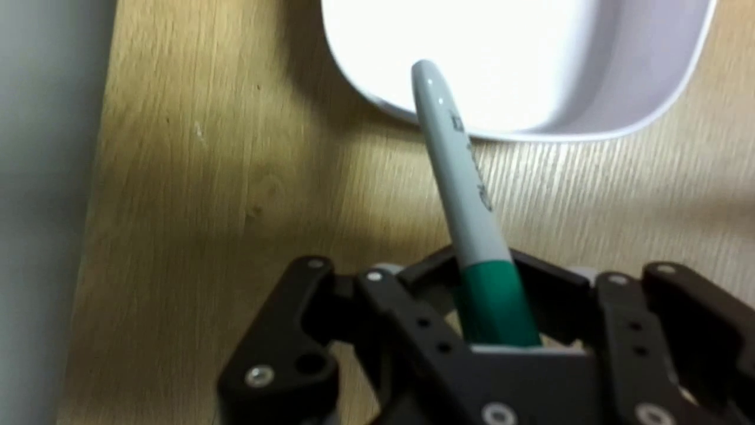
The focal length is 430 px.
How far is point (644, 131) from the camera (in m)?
0.261
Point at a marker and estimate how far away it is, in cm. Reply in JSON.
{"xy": [496, 319], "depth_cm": 12.0}
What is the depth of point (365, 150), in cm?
25.2
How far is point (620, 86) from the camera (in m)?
0.232
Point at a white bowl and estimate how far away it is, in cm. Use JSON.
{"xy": [567, 69], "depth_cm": 25.5}
